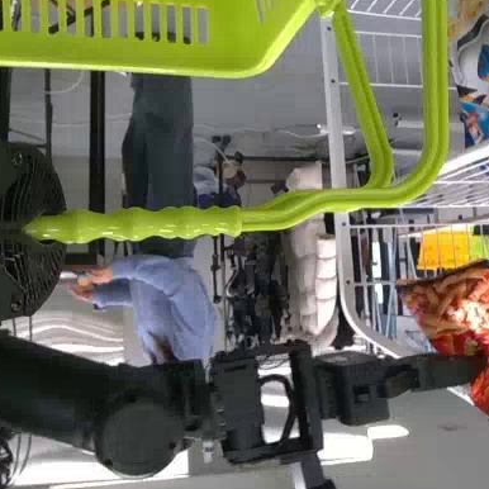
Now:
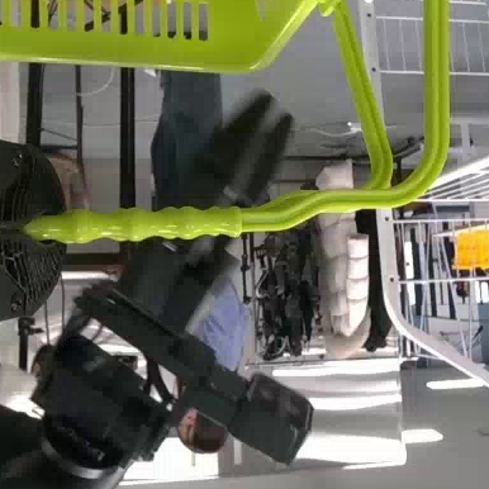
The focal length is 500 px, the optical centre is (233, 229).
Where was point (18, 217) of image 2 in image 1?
on the gripper
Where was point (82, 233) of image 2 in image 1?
moved
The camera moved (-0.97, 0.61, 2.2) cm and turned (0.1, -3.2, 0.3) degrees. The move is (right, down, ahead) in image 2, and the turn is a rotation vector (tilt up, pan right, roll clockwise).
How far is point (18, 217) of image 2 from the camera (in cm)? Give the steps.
Same point in image 1: it moves with the camera, so can't triangulate
Depth ~ 17.2 cm
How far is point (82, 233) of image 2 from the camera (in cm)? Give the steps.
Same point in image 1: it moved, so can't triangulate
Depth ~ 17.2 cm
